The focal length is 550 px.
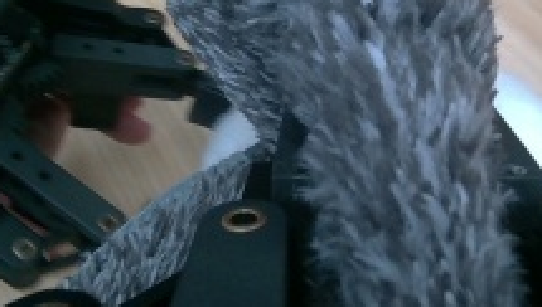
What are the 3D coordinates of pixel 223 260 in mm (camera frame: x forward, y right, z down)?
(69, -5, 13)

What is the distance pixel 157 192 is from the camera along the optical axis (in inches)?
11.43

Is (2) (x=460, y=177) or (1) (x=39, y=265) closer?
(2) (x=460, y=177)

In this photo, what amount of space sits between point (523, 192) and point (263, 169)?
42 millimetres

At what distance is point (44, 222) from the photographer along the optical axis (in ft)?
0.562

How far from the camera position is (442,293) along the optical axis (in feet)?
0.210

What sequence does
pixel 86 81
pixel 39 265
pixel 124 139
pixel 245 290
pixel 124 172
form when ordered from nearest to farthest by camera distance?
pixel 245 290 < pixel 39 265 < pixel 86 81 < pixel 124 139 < pixel 124 172

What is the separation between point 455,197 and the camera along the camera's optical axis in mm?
67

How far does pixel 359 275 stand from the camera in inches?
2.71

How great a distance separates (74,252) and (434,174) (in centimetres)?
13.1

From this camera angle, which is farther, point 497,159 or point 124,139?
point 124,139

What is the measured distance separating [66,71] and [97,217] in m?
0.060

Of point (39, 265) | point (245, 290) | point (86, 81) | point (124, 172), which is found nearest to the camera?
point (245, 290)

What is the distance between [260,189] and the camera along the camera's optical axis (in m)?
0.089

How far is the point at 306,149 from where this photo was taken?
0.079 metres

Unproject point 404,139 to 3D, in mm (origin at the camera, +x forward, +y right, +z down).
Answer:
(69, 17, -2)

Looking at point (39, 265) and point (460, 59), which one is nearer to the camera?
point (460, 59)

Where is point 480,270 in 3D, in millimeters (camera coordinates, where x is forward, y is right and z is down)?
(65, 25, 14)

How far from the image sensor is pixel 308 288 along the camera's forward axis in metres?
0.075

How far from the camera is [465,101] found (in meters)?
0.071

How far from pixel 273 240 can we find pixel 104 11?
6.28 inches
